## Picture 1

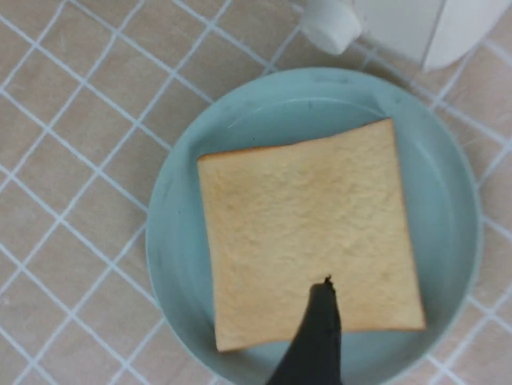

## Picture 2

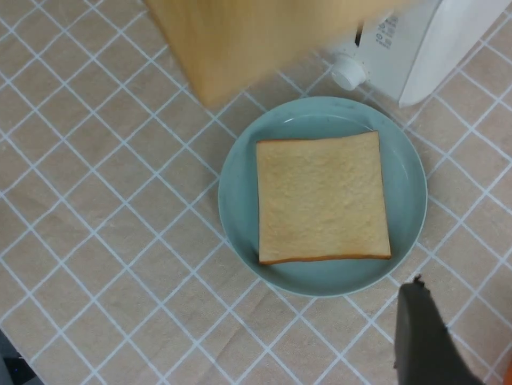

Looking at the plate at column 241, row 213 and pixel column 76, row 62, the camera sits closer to the plate at column 241, row 213.
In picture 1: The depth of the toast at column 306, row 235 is 24.9 cm.
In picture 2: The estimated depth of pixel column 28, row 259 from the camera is 48.0 cm.
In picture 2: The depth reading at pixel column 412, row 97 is 41.9 cm.
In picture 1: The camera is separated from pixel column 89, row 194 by 32.1 cm.
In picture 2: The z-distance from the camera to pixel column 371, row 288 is 42.5 cm.
